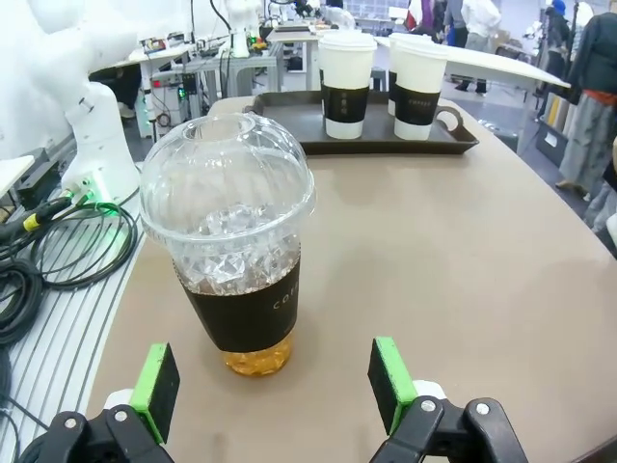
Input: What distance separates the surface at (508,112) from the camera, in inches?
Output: 145.3
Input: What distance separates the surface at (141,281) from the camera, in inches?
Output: 12.7
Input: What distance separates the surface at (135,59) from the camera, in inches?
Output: 70.1
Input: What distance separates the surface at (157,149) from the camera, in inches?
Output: 5.9
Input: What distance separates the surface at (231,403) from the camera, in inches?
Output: 8.9
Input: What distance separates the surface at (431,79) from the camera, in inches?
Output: 19.0
